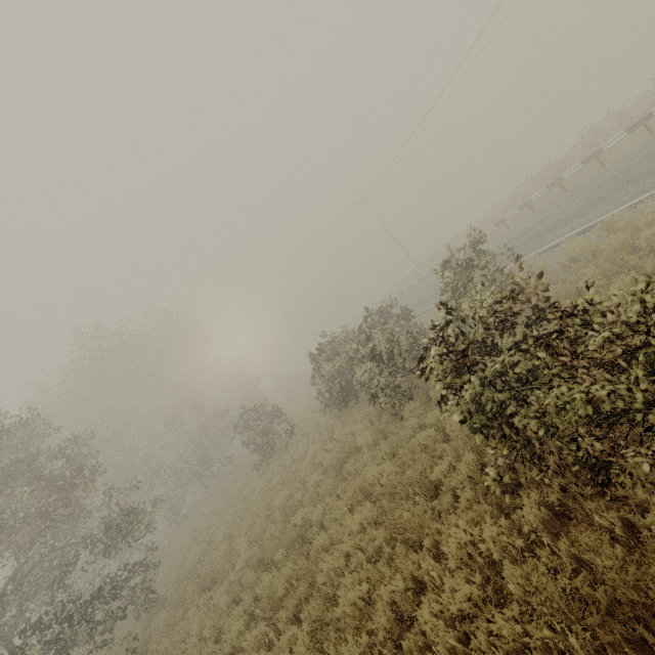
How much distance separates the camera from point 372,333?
11.3 metres

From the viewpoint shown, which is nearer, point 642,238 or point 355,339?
point 642,238

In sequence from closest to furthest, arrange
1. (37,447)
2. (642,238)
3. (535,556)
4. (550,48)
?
(535,556) → (642,238) → (37,447) → (550,48)

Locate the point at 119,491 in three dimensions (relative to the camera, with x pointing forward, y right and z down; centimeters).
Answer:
(1302, -828, 653)

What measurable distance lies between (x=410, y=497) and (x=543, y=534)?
2780 mm

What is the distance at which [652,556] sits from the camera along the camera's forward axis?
340 centimetres

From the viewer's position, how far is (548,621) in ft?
11.3

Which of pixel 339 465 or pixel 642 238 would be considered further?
pixel 339 465

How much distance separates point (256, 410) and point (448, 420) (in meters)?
15.0

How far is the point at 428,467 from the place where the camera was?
6820 millimetres

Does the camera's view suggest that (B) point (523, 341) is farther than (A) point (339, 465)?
No

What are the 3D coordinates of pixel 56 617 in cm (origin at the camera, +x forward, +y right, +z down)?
(909, -752, 806)

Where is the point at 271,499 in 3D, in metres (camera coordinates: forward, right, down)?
(13.61, -2.32, 7.17)

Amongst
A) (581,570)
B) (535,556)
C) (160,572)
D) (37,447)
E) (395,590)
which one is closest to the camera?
(581,570)

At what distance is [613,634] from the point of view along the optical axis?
2945mm

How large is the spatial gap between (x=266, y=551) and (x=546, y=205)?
2233 cm

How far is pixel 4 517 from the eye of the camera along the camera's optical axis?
10148 mm

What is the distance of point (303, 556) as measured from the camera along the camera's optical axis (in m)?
7.91

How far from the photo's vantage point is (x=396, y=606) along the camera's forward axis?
4.88 meters

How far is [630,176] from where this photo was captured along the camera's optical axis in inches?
457

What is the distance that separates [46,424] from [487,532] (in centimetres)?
1637

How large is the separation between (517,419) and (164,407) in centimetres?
3318
